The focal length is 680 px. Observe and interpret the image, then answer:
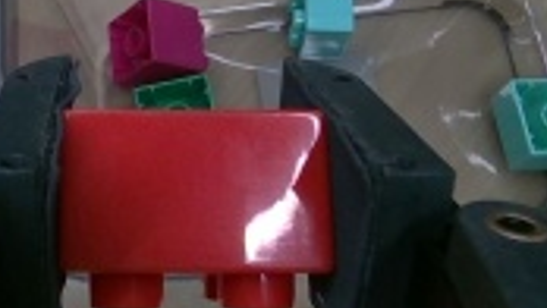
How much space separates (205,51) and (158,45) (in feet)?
0.124

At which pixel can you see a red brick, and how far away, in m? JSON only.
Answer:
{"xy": [193, 183], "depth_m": 0.088}

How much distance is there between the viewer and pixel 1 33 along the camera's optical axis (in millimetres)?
186

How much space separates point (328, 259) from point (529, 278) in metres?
0.025

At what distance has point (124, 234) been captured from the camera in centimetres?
8.5

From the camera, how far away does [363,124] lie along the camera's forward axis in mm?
90

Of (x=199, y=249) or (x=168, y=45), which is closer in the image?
(x=199, y=249)

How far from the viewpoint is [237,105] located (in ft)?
1.021

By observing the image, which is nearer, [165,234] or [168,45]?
[165,234]

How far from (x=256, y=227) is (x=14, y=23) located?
0.139 metres

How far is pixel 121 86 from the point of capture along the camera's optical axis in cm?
30.1

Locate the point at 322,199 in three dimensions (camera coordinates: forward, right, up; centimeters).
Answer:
(9.1, 0.6, -0.6)

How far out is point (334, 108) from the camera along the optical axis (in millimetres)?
94

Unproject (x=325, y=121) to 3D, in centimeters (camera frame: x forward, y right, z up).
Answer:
(9.3, 0.6, 0.4)

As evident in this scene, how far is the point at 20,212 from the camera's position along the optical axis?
0.072 metres

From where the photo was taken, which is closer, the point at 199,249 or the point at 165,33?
the point at 199,249

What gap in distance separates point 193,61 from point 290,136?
0.207m

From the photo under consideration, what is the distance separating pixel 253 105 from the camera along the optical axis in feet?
1.022
